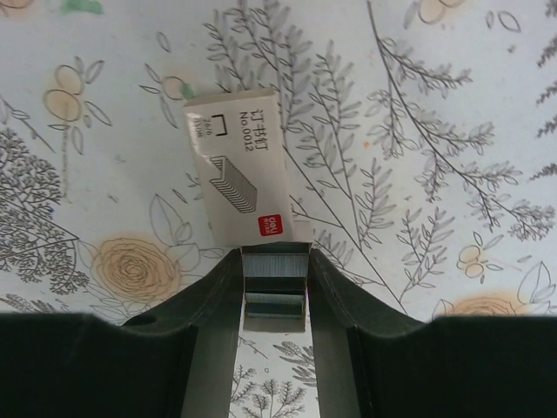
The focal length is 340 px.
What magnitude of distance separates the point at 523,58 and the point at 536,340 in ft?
0.379

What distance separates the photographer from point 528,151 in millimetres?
127

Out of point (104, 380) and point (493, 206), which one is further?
point (493, 206)

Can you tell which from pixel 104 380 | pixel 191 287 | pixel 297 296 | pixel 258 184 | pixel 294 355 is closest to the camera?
pixel 104 380

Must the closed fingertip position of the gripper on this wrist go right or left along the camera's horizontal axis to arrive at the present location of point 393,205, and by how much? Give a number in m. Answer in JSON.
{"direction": "right", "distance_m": 0.049}

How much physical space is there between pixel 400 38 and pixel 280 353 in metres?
0.160

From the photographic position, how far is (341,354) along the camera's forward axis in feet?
0.219

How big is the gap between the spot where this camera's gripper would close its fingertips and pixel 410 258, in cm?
6.1

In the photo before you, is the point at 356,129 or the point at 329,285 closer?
the point at 329,285

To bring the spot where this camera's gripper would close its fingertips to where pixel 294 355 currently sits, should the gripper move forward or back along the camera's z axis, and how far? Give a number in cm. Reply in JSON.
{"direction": "forward", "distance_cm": 4.0}

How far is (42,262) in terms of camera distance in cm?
15.9

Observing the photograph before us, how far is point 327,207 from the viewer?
14.1cm

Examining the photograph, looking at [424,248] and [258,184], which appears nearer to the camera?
[258,184]

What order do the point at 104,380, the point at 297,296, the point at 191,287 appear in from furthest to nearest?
the point at 297,296 → the point at 191,287 → the point at 104,380

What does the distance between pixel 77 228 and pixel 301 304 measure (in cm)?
10.4

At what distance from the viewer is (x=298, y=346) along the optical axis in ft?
0.606

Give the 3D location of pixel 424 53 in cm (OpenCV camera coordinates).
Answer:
(4.8, -5.2, 11.1)

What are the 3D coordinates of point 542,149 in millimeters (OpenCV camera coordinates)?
(99, -24, 127)

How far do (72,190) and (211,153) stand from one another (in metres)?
0.067

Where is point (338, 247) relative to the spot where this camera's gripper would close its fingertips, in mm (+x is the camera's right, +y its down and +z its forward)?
(28, -4, 2)

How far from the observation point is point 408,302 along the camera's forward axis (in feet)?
0.549

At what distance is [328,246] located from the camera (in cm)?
15.1

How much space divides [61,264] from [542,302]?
233 mm

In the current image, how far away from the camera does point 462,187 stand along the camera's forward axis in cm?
13.5

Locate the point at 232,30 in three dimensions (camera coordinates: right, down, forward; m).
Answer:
(-0.015, -0.059, 0.109)

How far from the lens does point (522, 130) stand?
12.3 cm

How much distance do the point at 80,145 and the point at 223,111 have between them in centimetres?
6.1
